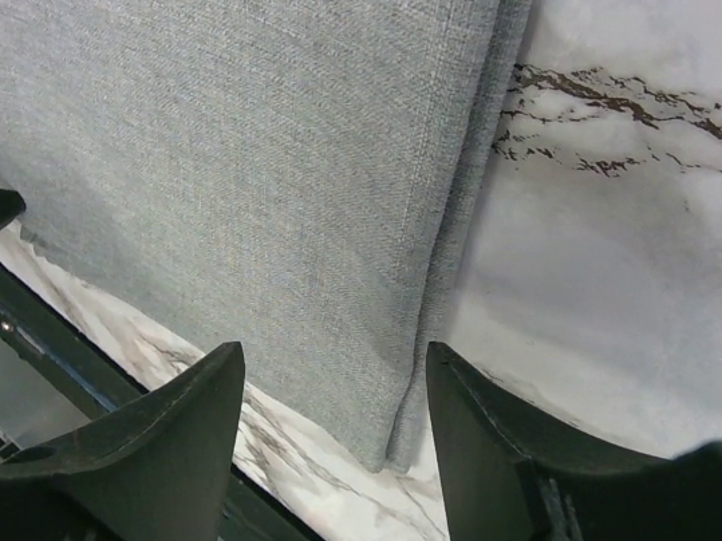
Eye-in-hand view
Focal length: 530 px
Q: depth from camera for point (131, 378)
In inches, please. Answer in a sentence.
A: The distance between the lens and point (131, 378) is 14.5 inches.
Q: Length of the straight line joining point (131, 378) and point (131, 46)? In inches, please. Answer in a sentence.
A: A straight line from point (131, 378) to point (131, 46) would be 10.1 inches long.
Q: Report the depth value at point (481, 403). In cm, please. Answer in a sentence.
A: The camera sees point (481, 403) at a depth of 9.7 centimetres.
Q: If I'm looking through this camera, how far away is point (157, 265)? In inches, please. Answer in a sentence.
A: Point (157, 265) lies at roughly 9.9 inches from the camera.
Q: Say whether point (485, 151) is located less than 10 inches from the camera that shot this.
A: Yes
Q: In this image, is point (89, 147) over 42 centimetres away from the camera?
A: No
